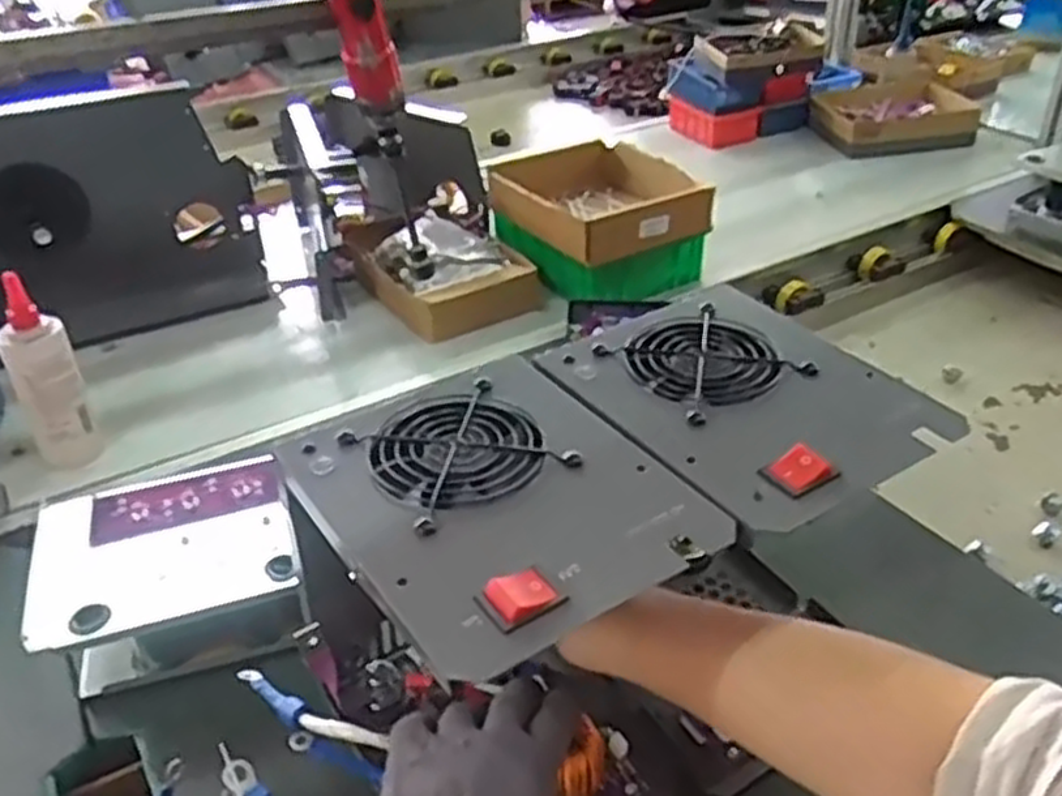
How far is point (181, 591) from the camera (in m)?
0.618
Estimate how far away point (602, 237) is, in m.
1.045
